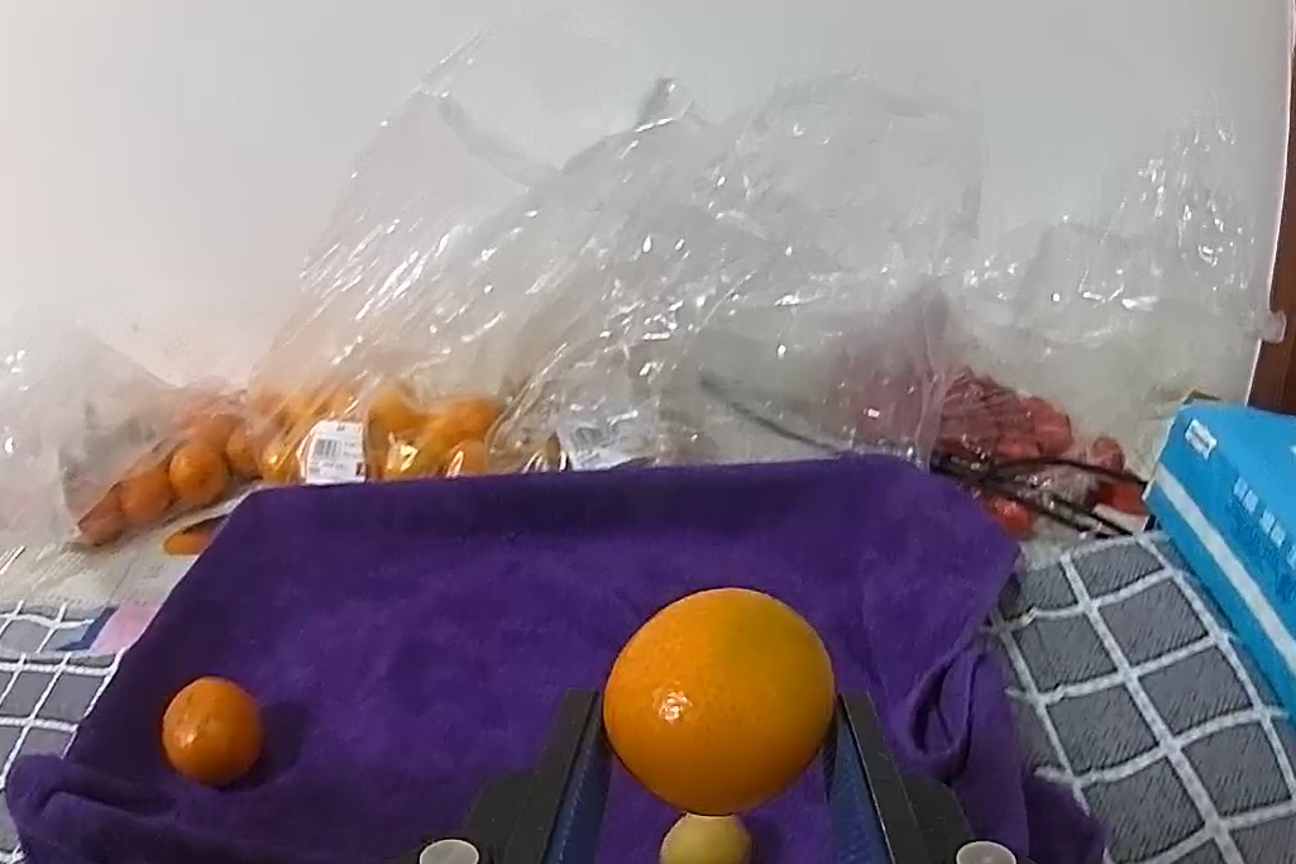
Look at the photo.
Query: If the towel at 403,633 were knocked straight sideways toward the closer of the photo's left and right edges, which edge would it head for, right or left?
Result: left
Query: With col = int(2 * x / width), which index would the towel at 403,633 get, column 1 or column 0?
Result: column 0
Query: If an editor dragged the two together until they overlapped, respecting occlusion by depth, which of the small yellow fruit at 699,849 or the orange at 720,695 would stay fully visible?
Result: the orange
